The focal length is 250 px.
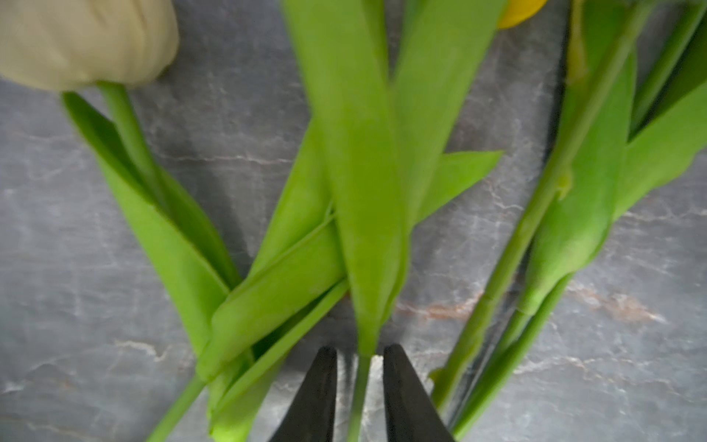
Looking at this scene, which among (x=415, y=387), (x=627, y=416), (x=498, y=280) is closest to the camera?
(x=415, y=387)

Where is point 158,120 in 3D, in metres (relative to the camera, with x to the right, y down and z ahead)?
(-0.059, -0.027, 0.074)

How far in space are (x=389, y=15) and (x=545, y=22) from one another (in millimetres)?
54

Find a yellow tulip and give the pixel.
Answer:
(521, 12)

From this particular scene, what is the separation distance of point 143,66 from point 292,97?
0.118 feet

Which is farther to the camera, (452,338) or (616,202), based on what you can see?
(452,338)

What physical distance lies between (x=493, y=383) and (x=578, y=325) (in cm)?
4.8

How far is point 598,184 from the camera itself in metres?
0.079

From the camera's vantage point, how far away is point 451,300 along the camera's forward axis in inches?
3.95

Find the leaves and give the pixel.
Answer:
[363,191]

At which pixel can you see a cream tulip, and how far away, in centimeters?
(83, 38), 4.7 centimeters

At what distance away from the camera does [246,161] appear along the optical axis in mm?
80

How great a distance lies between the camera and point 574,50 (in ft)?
0.261

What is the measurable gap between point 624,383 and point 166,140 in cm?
22.2

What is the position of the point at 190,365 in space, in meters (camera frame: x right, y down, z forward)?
(-0.061, 0.051, 0.091)

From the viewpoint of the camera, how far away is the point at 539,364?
0.113 m

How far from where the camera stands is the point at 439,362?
0.105 meters

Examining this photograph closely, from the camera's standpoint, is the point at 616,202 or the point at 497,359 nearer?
the point at 616,202

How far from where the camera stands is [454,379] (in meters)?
0.106

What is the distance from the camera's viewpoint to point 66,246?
0.078 metres
